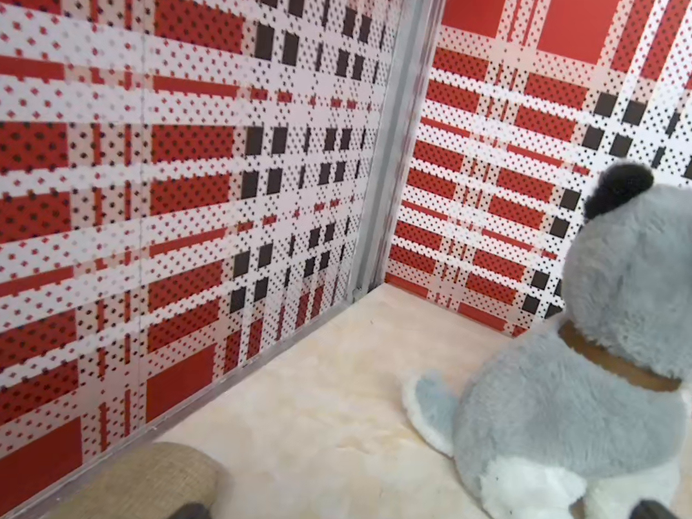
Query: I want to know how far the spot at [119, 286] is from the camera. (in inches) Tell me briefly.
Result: The spot at [119, 286] appears at a camera distance of 12.2 in.
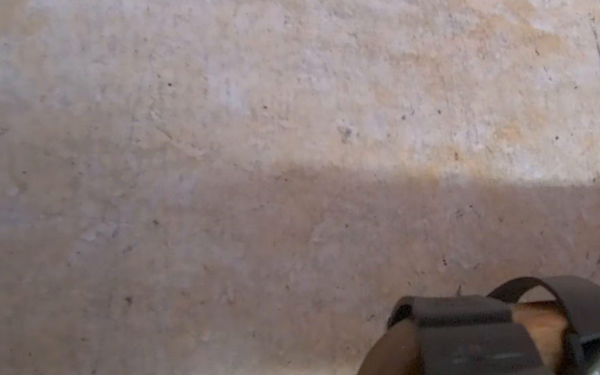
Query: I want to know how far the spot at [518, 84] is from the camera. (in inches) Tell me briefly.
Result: The spot at [518, 84] appears at a camera distance of 9.4 in.
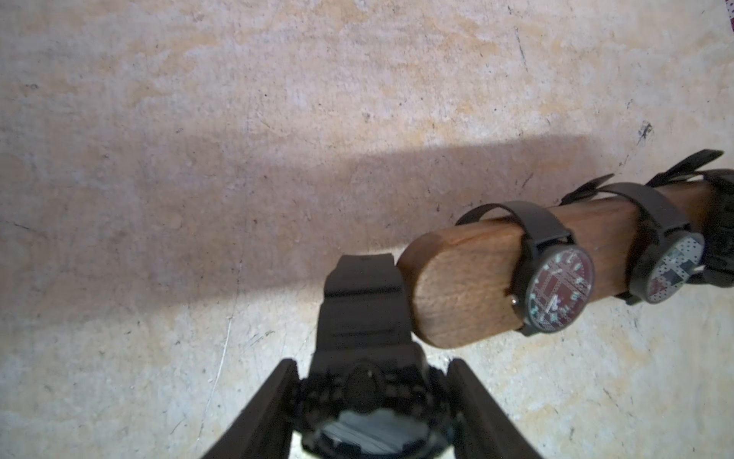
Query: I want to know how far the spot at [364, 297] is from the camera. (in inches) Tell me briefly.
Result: The spot at [364, 297] appears at a camera distance of 3.4 in.
